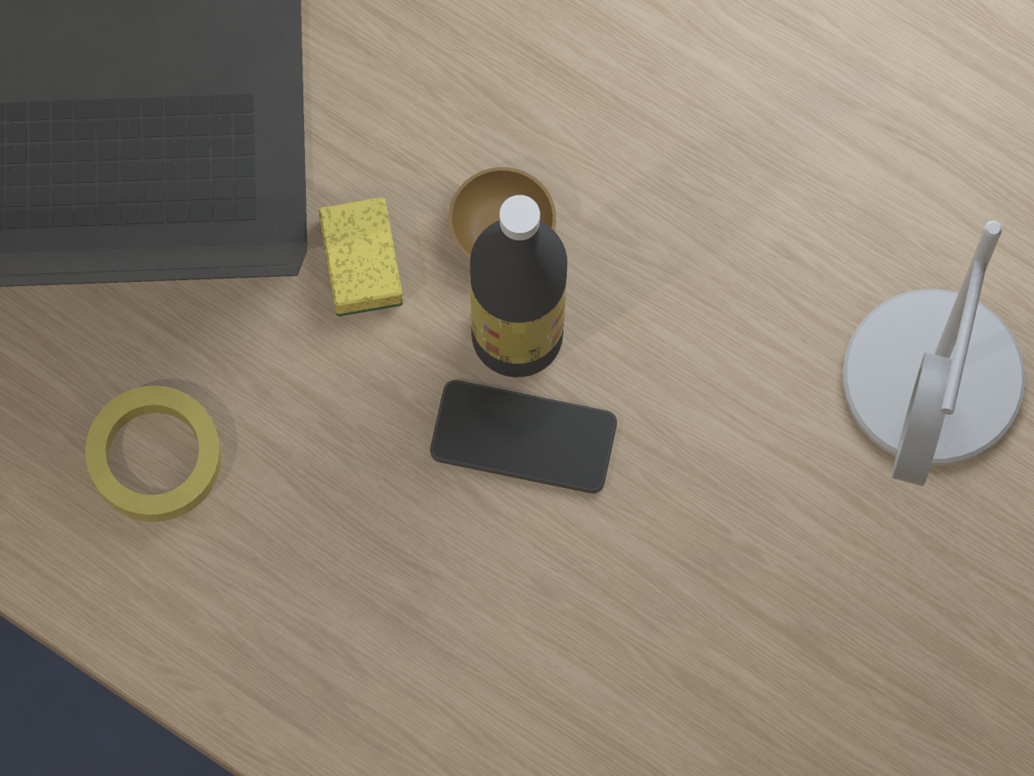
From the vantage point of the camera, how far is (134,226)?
3.032 meters

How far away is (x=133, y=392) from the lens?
9.772 ft

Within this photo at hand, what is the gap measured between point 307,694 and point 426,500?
18.7 cm

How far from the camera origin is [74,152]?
10.006 feet

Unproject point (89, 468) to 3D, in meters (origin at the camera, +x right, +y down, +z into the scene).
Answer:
(-0.347, 0.065, 2.960)

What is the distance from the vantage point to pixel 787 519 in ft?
9.766

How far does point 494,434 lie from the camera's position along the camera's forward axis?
2.987 metres

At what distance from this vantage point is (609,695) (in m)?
2.935

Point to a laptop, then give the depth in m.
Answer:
[151, 140], 3.052 m

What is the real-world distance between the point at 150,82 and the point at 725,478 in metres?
0.587

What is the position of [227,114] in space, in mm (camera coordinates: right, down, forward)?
(-243, -229, 3060)

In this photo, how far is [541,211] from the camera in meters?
3.037

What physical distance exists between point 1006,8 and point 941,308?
0.280 m

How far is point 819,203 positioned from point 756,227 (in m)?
0.057

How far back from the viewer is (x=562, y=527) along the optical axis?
297.4 centimetres

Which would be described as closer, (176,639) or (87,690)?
(176,639)

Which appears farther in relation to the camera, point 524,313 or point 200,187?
point 200,187
